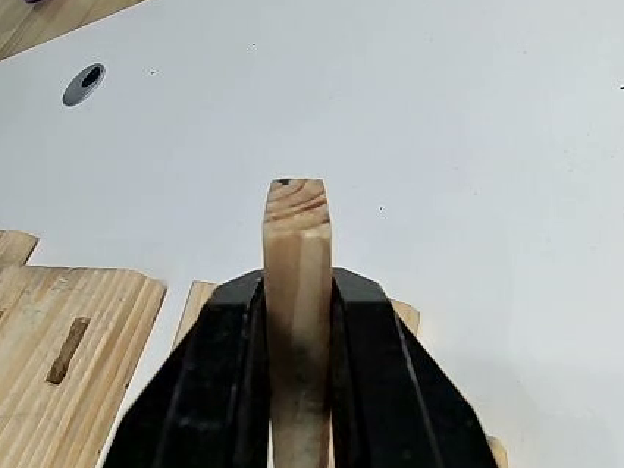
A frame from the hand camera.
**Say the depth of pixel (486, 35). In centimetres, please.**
27.0 centimetres

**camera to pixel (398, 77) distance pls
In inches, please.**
11.1 inches

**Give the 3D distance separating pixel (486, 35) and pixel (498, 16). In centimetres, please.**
1.5 centimetres

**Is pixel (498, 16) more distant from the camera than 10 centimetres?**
yes

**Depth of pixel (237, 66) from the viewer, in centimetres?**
37.0 centimetres

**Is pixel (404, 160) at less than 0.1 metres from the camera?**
no

